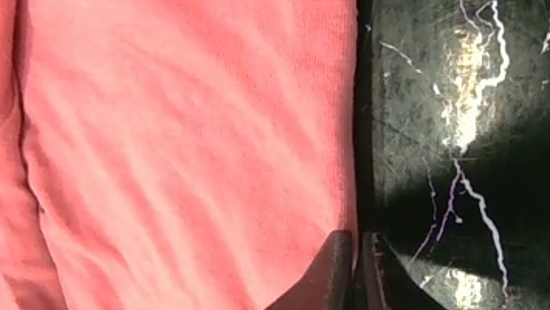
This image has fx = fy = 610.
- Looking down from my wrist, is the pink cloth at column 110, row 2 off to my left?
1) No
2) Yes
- 2
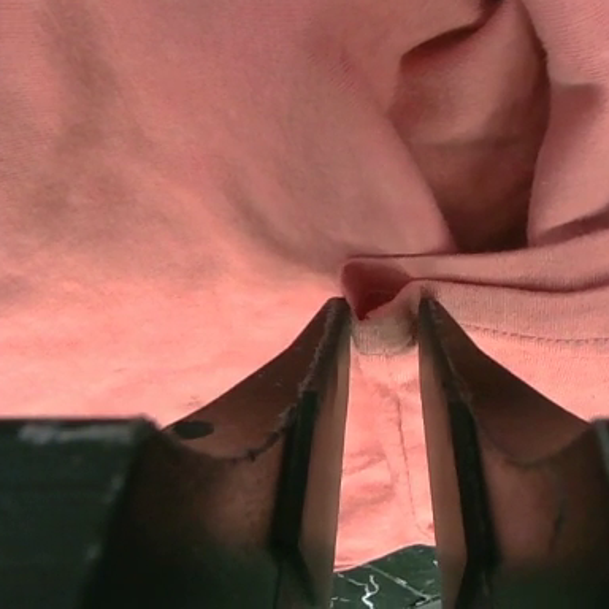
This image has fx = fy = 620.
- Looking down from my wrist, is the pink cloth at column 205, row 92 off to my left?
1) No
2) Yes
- 2
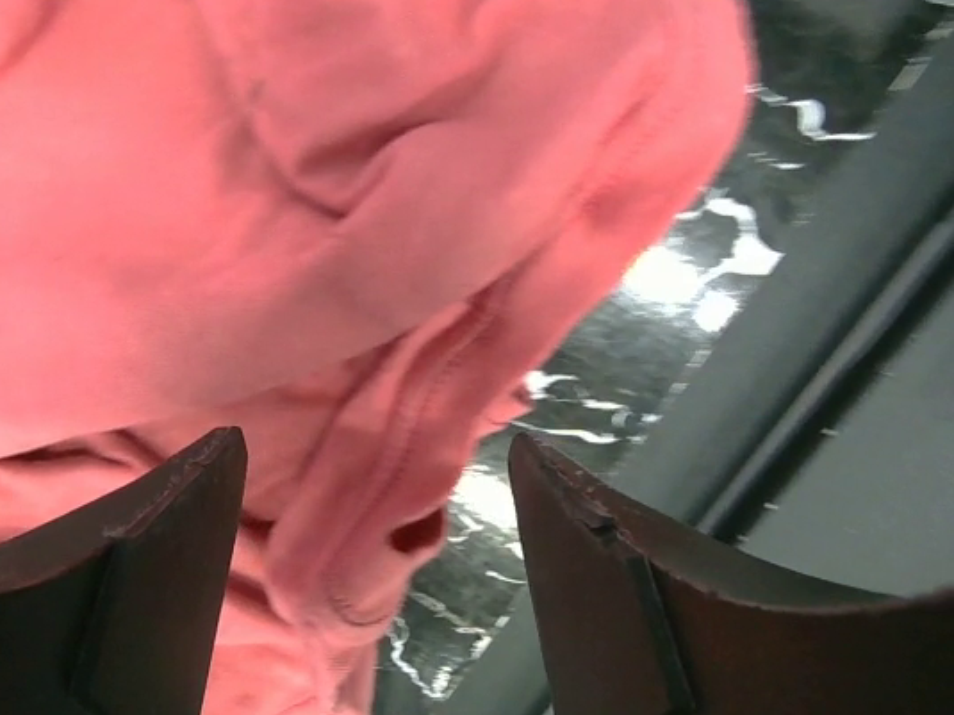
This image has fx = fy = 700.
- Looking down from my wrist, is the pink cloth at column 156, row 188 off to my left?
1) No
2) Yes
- 2
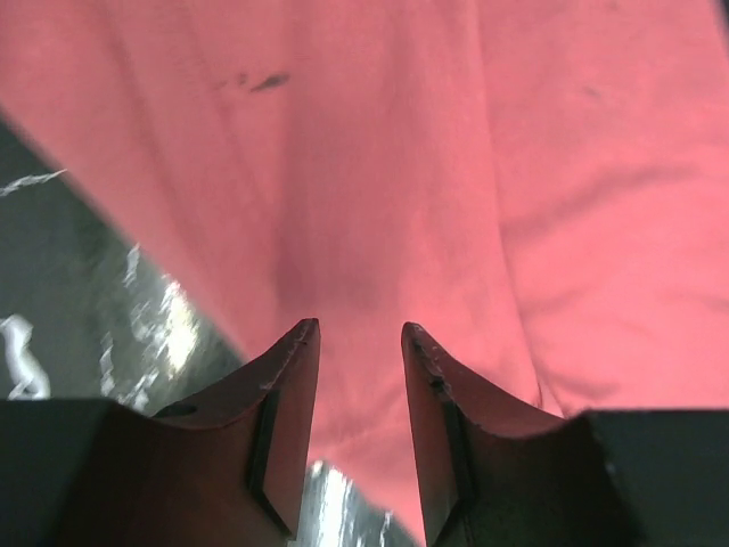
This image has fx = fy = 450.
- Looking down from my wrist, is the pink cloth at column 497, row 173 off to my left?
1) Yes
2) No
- 2
